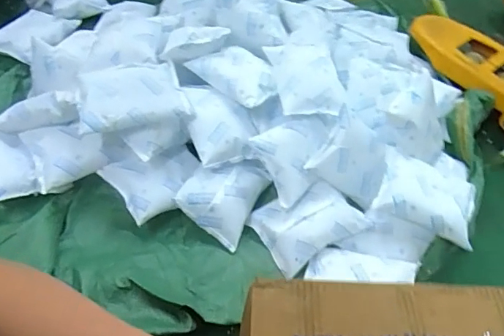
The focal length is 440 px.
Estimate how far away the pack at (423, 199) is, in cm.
68.5
